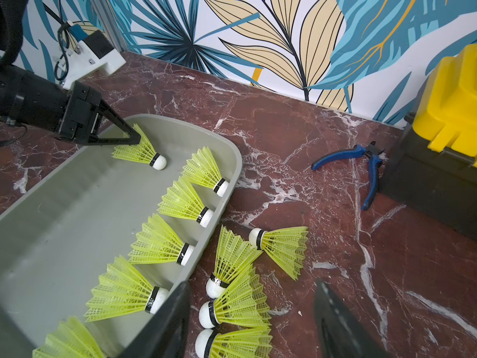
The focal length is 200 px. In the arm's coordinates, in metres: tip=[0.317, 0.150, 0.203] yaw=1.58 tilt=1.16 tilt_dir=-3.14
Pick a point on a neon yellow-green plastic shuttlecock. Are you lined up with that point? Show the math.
Neon yellow-green plastic shuttlecock: pixel (69, 342)
Going straight down, the gripper lands at: (249, 326)
Gap right in the picture ≈ -0.179 m
Gap up in the picture ≈ -0.013 m
Picture right, in the arm's axes = (cos(yaw), sin(yaw)) = (cos(1.58), sin(1.58)) = (-0.009, 1.000)
Picture up, in the arm's axes = (-sin(yaw), cos(yaw)) = (-1.000, -0.009)
Move = gap right · picture right + gap up · picture up = -0.179 · (-0.009, 1.000) + (-0.013) · (-1.000, -0.009) = (0.015, -0.179) m
Target = tip + move = (0.317, 0.150) + (0.015, -0.179) = (0.332, -0.029) m
Distance to move = √(0.015² + (-0.179)²) = 0.180 m
Lined up (within 0.02 m)? 0.180 ≥ 0.02, so no
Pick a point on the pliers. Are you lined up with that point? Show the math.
Pliers: pixel (360, 151)
Going straight down, the gripper lands at: (249, 326)
Gap right in the picture ≈ 0.206 m
Gap up in the picture ≈ 0.257 m
Picture right, in the arm's axes = (cos(yaw), sin(yaw)) = (cos(1.58), sin(1.58)) = (-0.009, 1.000)
Picture up, in the arm's axes = (-sin(yaw), cos(yaw)) = (-1.000, -0.009)
Move = gap right · picture right + gap up · picture up = 0.206 · (-0.009, 1.000) + 0.257 · (-1.000, -0.009) = (-0.259, 0.204) m
Target = tip + move = (0.317, 0.150) + (-0.259, 0.204) = (0.058, 0.354) m
Distance to move = √((-0.259)² + 0.204²) = 0.330 m
Lined up (within 0.02 m)? 0.330 ≥ 0.02, so no
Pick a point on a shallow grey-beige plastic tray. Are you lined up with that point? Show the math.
Shallow grey-beige plastic tray: pixel (42, 254)
Going straight down, the gripper lands at: (249, 326)
Gap right in the picture ≈ -0.301 m
Gap up in the picture ≈ 0.081 m
Picture right, in the arm's axes = (cos(yaw), sin(yaw)) = (cos(1.58), sin(1.58)) = (-0.009, 1.000)
Picture up, in the arm's axes = (-sin(yaw), cos(yaw)) = (-1.000, -0.009)
Move = gap right · picture right + gap up · picture up = -0.301 · (-0.009, 1.000) + 0.081 · (-1.000, -0.009) = (-0.078, -0.302) m
Target = tip + move = (0.317, 0.150) + (-0.078, -0.302) = (0.239, -0.152) m
Distance to move = √((-0.078)² + (-0.302)²) = 0.312 m
Lined up (within 0.02 m)? 0.312 ≥ 0.02, so no
